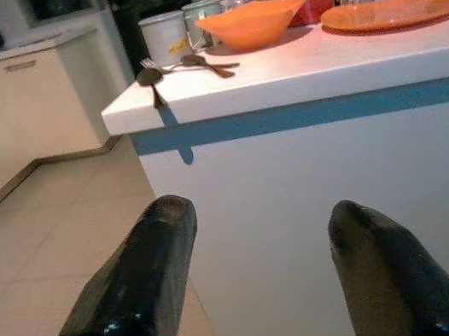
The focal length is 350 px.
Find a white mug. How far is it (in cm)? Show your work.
Location: (163, 36)
Endpoints: (146, 44), (185, 34)
Apparent span = √((185 − 146)² + (44 − 34)²) = 40 px
Physical span ≈ 7.1 cm
Depth = focal length × physical span ÷ apparent span = 350 × 7.1 ÷ 40 = 62.1 cm
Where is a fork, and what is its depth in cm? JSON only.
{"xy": [163, 69], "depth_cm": 57.6}
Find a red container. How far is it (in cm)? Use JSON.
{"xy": [319, 3], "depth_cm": 63.9}
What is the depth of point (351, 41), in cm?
48.8
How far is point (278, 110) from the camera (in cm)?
44.4
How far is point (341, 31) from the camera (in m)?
0.56
